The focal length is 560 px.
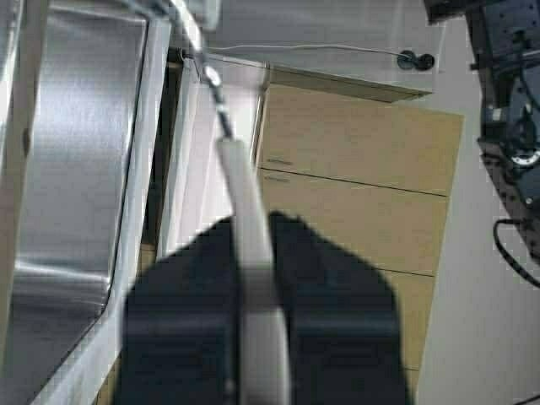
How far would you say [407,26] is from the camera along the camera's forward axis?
1926 millimetres

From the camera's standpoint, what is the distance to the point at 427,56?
1.935m

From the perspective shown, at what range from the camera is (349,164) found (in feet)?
7.665

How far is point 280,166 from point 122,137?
5.294ft

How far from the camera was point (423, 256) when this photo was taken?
2434 millimetres

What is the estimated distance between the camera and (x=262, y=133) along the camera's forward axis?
7.461ft

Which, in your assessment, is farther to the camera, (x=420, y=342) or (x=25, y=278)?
(x=420, y=342)

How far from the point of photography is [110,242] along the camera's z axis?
0.732 m

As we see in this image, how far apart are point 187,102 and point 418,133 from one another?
3.175ft

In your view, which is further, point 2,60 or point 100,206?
point 100,206

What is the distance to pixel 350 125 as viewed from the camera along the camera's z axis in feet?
7.601

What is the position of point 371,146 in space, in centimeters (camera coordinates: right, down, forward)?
(41.5, -30.4, 234.0)

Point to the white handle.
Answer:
[253,271]

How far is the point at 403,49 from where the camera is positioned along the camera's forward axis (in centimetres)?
193.4

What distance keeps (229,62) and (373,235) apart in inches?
38.12

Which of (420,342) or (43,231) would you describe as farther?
(420,342)

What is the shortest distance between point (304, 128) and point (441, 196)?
2.179ft

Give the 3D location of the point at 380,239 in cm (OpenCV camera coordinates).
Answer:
(46.1, 8.5, 239.4)
